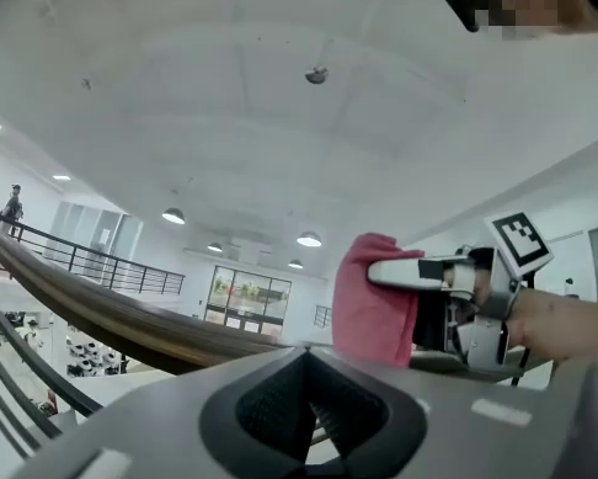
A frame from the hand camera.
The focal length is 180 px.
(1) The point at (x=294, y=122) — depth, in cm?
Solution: 252.2 centimeters
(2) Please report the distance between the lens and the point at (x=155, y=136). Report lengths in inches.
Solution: 112.0 inches
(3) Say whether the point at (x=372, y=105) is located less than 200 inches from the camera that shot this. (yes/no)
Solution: Yes
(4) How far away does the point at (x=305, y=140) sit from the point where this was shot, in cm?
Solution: 280.8 centimeters
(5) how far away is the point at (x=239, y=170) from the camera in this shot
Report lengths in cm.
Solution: 372.3 centimeters
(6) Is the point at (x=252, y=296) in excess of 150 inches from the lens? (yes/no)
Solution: Yes
